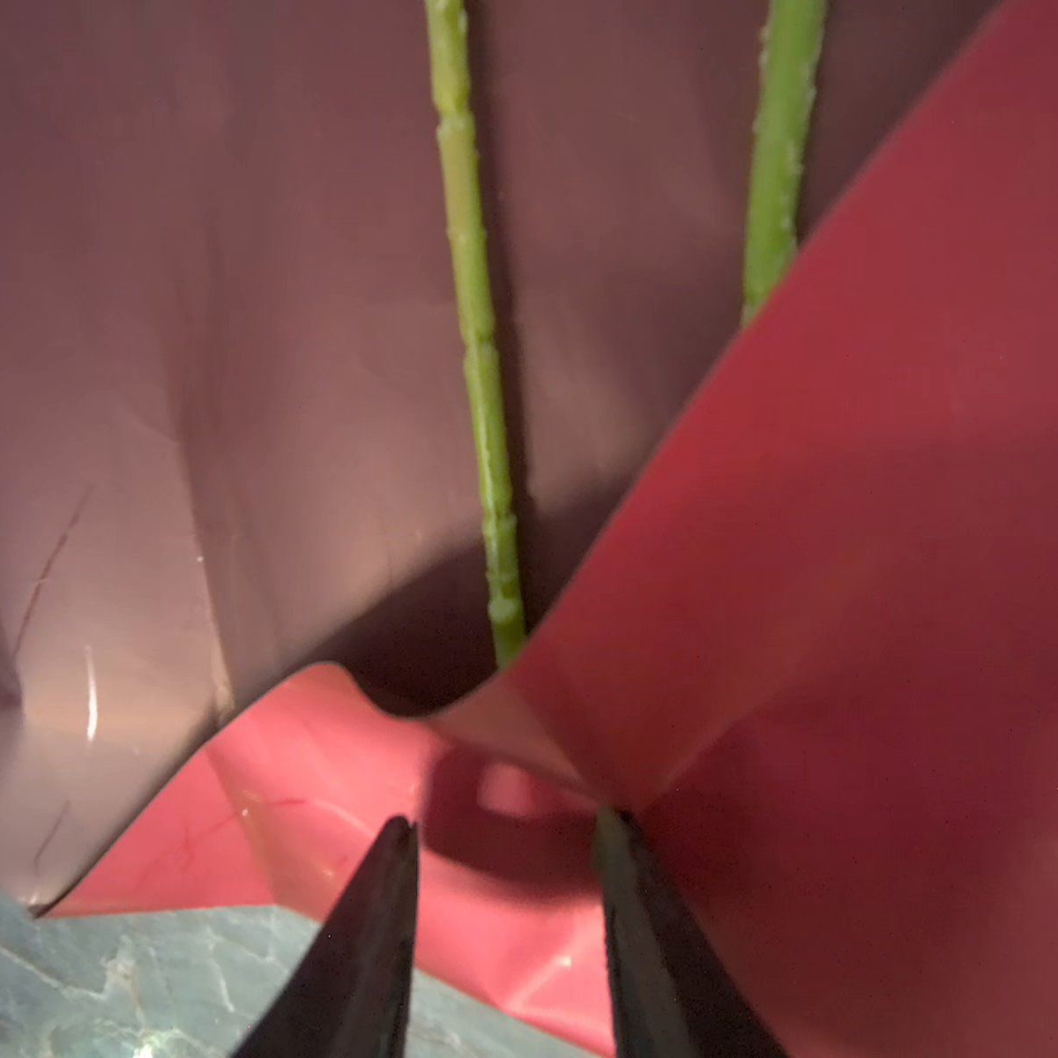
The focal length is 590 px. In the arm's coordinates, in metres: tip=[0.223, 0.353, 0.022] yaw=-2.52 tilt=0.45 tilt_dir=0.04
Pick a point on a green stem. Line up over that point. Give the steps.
Green stem: pixel (455, 53)
Going straight down, the gripper lands at: (504, 840)
Error right in the picture: about -0.008 m
Error up in the picture: about 0.106 m
Picture right, in the arm's axes = (cos(yaw), sin(yaw)) = (cos(-2.52), sin(-2.52)) = (-0.813, -0.582)
Picture up, in the arm's axes = (-sin(yaw), cos(yaw)) = (0.582, -0.813)
Move = error right * picture right + error up * picture up = -0.008 * (-0.813, -0.582) + 0.106 * (0.582, -0.813) = (0.068, -0.082) m
Goal = tip + move = (0.223, 0.353) + (0.068, -0.082) = (0.291, 0.271) m
Length of the move = sqrt(0.068^2 + (-0.082)^2) = 0.107 m
Already lined up (within 0.02 m)? 0.107 >= 0.02, so no
